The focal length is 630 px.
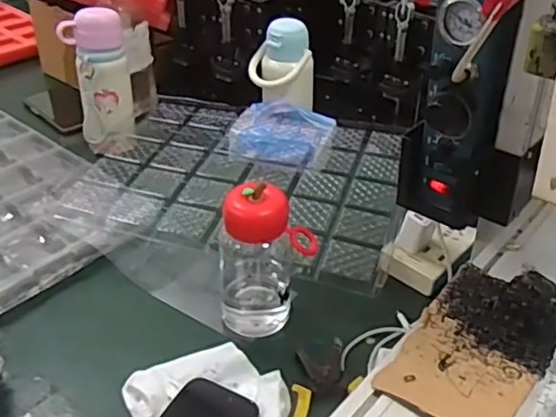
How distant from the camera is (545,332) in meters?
0.460

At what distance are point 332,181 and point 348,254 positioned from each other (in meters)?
0.135

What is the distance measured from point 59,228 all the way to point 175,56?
0.436m

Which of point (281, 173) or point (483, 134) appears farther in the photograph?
point (281, 173)

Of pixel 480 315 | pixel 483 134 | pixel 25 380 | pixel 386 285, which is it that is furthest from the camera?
pixel 386 285

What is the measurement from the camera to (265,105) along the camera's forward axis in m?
1.006

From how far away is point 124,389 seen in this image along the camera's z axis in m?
0.627

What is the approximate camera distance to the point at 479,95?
1.798 ft

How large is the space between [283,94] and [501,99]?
488 millimetres

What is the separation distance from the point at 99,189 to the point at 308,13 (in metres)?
0.512

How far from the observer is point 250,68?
0.988m

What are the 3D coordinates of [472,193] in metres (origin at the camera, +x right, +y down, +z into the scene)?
(0.185, -0.014, 0.586)

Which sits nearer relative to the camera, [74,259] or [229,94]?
[74,259]

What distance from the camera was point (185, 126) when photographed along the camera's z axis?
3.112 feet

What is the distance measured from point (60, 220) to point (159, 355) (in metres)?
0.244

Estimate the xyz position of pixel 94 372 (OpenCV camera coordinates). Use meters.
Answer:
(-0.183, 0.163, 0.653)

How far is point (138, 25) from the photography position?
1.014 m

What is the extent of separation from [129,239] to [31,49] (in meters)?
0.647

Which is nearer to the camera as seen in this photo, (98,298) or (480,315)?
(480,315)

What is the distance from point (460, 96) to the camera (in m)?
0.550

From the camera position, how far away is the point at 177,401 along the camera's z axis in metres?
0.614

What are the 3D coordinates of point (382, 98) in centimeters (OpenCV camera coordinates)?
(17.2, -18.0, 100.9)

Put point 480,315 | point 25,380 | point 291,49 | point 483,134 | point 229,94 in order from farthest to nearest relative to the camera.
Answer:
point 229,94 → point 291,49 → point 25,380 → point 483,134 → point 480,315
